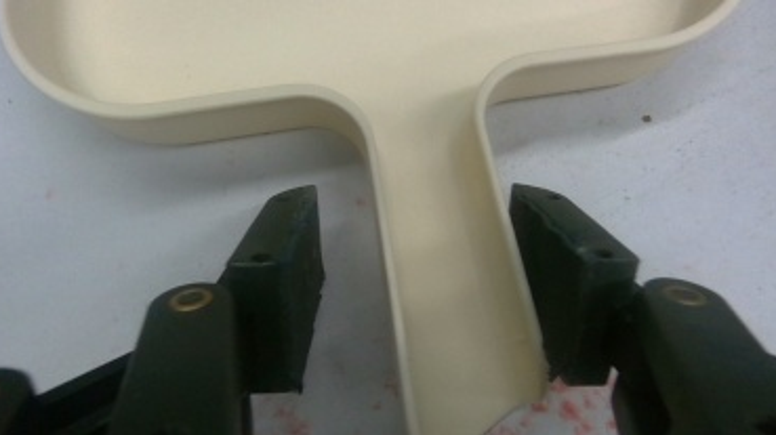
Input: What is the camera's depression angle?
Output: 72°
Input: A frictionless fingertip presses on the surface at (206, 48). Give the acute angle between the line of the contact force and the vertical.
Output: 1°
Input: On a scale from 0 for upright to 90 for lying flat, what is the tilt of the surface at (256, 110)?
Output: 5°
